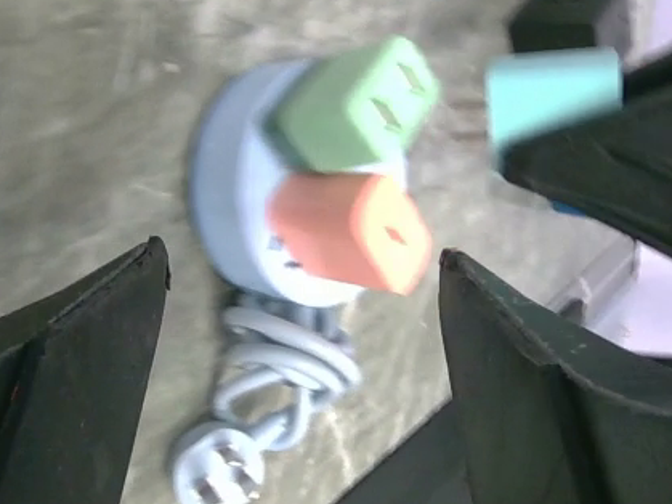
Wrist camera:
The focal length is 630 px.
Assuming the lens faces south, is the green plug seen at 363,105 east or west of the teal plug seen at 541,92?
east
To keep the green plug seen at 363,105 from colliding with the teal plug seen at 541,92, which sideways direction in the image should it not be moved, right or left?
right
